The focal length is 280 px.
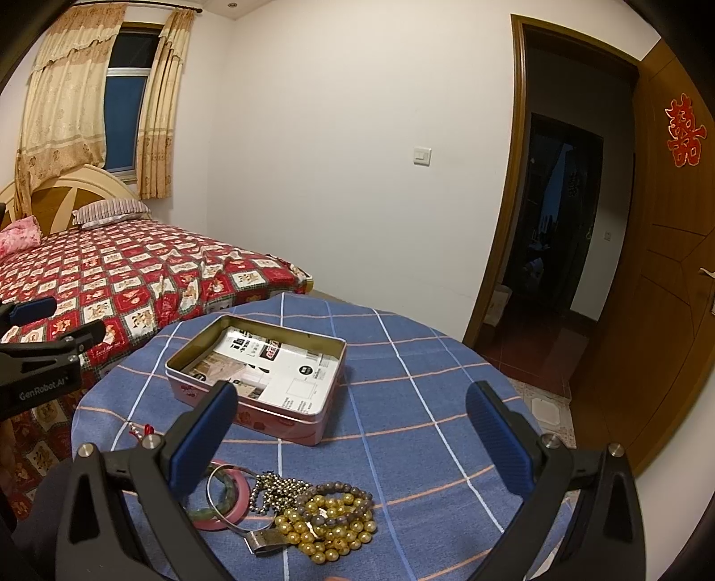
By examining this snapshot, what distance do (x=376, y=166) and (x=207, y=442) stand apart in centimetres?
154.7

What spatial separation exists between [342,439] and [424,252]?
1274mm

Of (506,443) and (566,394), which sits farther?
(566,394)

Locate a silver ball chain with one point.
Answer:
(273, 485)

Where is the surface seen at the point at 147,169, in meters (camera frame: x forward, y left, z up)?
(1.559, 1.633, 1.092)

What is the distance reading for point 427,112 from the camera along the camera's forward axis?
1.122m

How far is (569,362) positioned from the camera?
1626 millimetres

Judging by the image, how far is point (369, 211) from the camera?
58.69 inches

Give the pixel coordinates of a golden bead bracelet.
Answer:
(322,532)

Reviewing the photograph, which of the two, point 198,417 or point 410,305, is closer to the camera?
point 198,417

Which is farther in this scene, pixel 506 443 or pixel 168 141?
pixel 168 141

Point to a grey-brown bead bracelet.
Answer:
[349,492]

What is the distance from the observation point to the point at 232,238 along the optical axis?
221.0 cm

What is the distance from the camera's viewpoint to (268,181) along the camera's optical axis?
1801mm

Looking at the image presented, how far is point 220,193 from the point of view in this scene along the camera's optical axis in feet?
6.981

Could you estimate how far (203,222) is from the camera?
233.7 centimetres

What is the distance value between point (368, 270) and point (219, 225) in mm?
1562

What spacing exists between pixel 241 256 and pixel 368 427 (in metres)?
0.676

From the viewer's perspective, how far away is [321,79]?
4.313 feet

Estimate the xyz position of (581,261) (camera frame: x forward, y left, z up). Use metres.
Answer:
(2.083, -2.432, 0.457)
